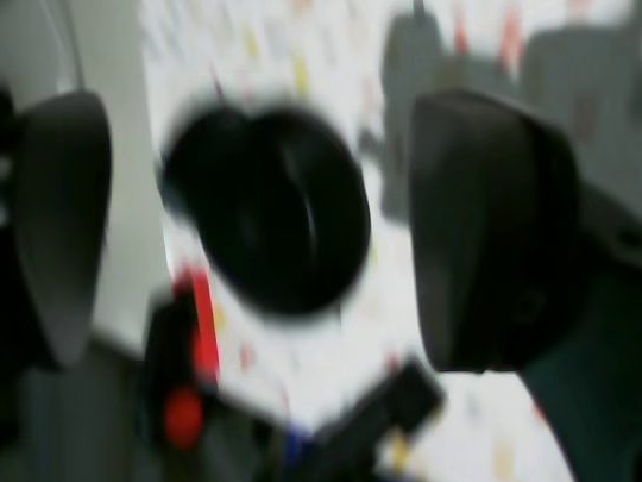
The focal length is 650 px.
please estimate depth for the spot at 263,91
Answer in a sentence. Answer: The camera is separated from the spot at 263,91 by 11.4 in.
Now determine: the red-and-black clamp at 186,370 or the spot at 348,5, which is farther from the camera? Answer in a sentence. Answer: Of the red-and-black clamp at 186,370 and the spot at 348,5, the one farther from the camera is the red-and-black clamp at 186,370.
Measure how far the spot at 348,5 and the red-and-black clamp at 186,370 are from each other. Reply in plain English. Answer: Straight-line distance, the spot at 348,5 to the red-and-black clamp at 186,370: 8.5 in.
Tell me the distance between the spot at 98,83 and the spot at 386,120. Answer in a sentence. Answer: The estimated distance from the spot at 386,120 to the spot at 98,83 is 10.4 in.
How far back from the spot at 503,18 is the spot at 386,120 along the optical axis? Answer in a sentence. Answer: Compared with the spot at 503,18, the spot at 386,120 is farther from the lens by 1.6 in.
For this image, is the spot at 611,25 less than 4 in away from the camera? Answer: no
What's the depth to the spot at 17,96? Answer in a sentence. Answer: The spot at 17,96 appears at a camera distance of 22.4 in.
